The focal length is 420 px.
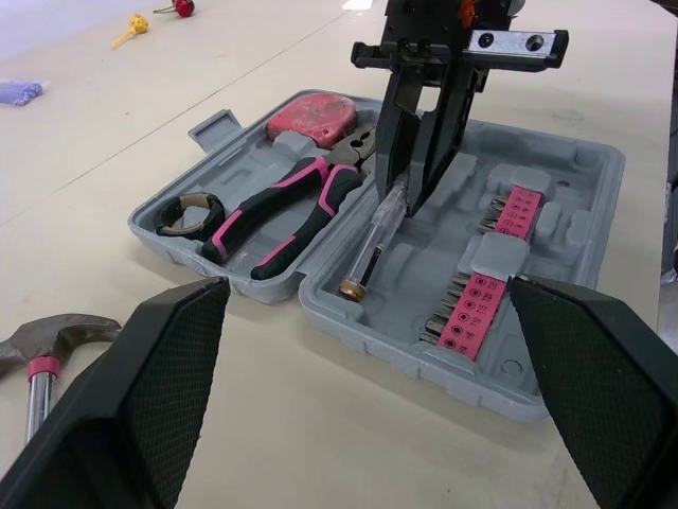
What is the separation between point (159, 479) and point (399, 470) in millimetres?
114

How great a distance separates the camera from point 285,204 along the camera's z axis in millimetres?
254

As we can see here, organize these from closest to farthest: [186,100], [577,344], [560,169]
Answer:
[577,344]
[560,169]
[186,100]

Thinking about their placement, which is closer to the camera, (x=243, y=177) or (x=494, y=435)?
(x=494, y=435)

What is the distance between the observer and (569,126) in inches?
12.63

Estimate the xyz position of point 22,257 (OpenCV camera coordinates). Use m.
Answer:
(-0.213, 0.002, 0.283)

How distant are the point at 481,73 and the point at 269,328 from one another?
0.163m

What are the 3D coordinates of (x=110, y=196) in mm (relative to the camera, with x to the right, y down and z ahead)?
(-176, -45, 325)

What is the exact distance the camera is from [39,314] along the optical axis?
242 mm

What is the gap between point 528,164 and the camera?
280 millimetres

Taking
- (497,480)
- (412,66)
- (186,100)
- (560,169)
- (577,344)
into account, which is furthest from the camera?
(186,100)

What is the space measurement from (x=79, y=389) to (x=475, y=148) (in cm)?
27.9

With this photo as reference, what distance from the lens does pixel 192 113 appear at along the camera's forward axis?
40.5cm

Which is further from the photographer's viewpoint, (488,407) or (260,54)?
(260,54)

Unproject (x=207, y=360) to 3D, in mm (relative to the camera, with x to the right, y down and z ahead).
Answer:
(-27, 22, 86)

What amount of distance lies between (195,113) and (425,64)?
0.274 m

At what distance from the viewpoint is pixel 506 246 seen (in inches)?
7.93

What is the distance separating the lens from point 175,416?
0.071m

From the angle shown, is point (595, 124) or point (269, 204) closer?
point (269, 204)

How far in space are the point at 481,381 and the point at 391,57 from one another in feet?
0.506

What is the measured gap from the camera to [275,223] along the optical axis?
9.94 inches

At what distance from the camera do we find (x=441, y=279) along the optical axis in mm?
210
